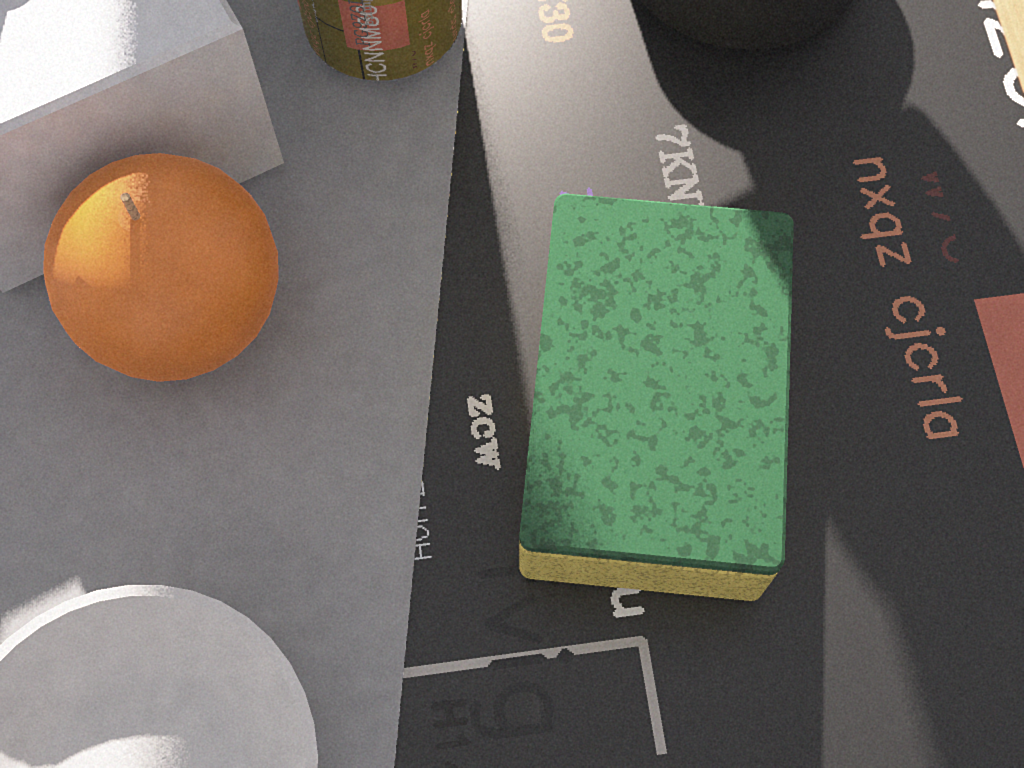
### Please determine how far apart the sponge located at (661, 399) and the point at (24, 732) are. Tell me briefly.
approx 19.0 centimeters

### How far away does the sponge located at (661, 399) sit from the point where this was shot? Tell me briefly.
35.6 centimeters or so.

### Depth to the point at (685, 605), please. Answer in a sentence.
The depth is 37.2 centimeters.

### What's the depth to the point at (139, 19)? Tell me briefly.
Close to 35.9 centimeters.

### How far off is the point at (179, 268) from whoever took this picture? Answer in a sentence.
The depth is 35.0 centimeters.

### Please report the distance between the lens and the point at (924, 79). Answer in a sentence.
It's about 43.8 centimeters away.

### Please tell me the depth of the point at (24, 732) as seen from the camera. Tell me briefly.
34.9 centimeters from the camera.

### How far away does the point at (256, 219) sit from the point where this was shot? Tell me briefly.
37.0 centimeters, roughly.

